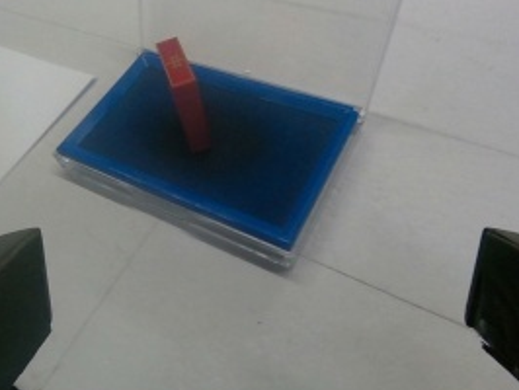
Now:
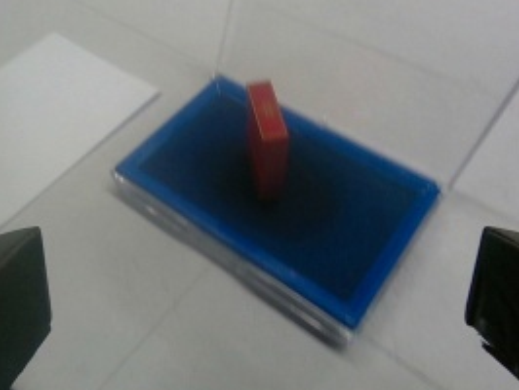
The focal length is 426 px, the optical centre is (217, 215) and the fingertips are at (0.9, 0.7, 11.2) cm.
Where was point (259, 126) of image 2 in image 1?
[169, 78]
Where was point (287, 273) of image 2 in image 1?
[226, 213]
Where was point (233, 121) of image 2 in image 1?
[161, 88]
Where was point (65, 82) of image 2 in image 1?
[5, 86]
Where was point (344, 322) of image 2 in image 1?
[281, 246]
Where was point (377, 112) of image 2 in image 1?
[295, 56]
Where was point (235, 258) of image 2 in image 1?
[177, 209]
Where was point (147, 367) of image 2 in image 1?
[109, 321]
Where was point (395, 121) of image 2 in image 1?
[312, 62]
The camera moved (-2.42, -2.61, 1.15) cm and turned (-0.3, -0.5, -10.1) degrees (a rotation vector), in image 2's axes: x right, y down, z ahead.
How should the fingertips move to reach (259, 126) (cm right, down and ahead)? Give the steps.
In image 1: (169, 78)
Lens distortion: small
Without the rotation = (169, 78) rotated by (0.3, 0.5, 10.1) degrees = (198, 70)
Shift in x = 198 - 259 = -61 px
Pixels from centre = 198 - 217 = -19 px
Depth = (focal length * move right - pixels from centre * move ahead) / shift = (426 * (-2.42) - (-19) * 1.15) / (-61) = (-1030.92 - (-21.85)) / (-61) = -1009.07 / (-61) = 16.5 cm
Right of the camera = (x - centre x) * depth / focal length = (259 - 217) * 16.5 / 426 = 1.6 cm
Down from the camera = (y - centre y) * depth / focal length = (126 - 215) * 16.5 / 426 = -3.4 cm
Offset = (right, down, depth) - fingertips = (1.6, -3.4, 16.5) - (0.9, 0.7, 11.2) = (0.7, -4.1, 5.3) cm
Would closing now pinch that exact spot? no
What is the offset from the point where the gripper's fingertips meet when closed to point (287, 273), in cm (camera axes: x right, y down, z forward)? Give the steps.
In image 1: (226, 213)
Lens distortion: small
Without the rotation = (226, 213) rotated by (0.3, 0.5, 10.1) degrees = (230, 213)
Shift in y = 213 - 273 = -60 px
Pixels from centre = 213 - 215 = -2 px
Depth = (focal length * move down - pixels from centre * move ahead) / shift = (426 * (-2.61) - (-2) * 1.15) / (-60) = (-1111.86 - (-2.3)) / (-60) = -1109.56 / (-60) = 18.5 cm
Right of the camera = (x - centre x) * depth / focal length = (287 - 217) * 18.5 / 426 = 3.0 cm
Down from the camera = (y - centre y) * depth / focal length = (273 - 215) * 18.5 / 426 = 2.5 cm
Offset = (right, down, depth) - fingertips = (3.0, 2.5, 18.5) - (0.9, 0.7, 11.2) = (2.1, 1.8, 7.3) cm
Would closing now pinch that exact spot? no
